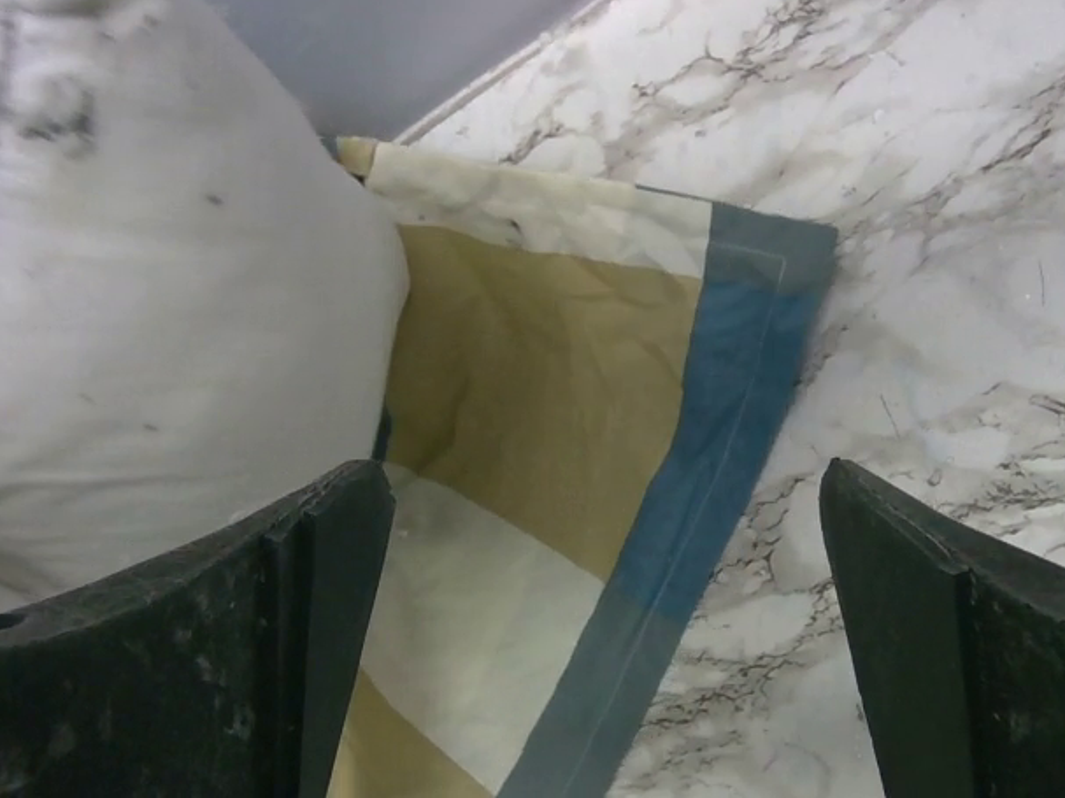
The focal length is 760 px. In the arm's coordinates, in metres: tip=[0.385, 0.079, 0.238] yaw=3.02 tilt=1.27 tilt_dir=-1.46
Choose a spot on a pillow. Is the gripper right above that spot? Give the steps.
Pillow: at (53, 211)
Where the gripper would land: (941, 559)
Error right in the image ≈ -0.118 m
Error up in the image ≈ 0.070 m
Image right, in the arm's axes = (cos(yaw), sin(yaw)) = (cos(3.02), sin(3.02)) = (-0.993, 0.121)
Image up, in the arm's axes = (-sin(yaw), cos(yaw)) = (-0.121, -0.993)
Move = error right × image right + error up × image up = -0.118 × (-0.993, 0.121) + 0.070 × (-0.121, -0.993) = (0.109, -0.084) m
New position = tip + move = (0.385, 0.079) + (0.109, -0.084) = (0.494, -0.005) m
Length of the move = √(0.109² + (-0.084)²) = 0.138 m
Lined up (within 0.02 m)? 0.138 ≥ 0.02, so no
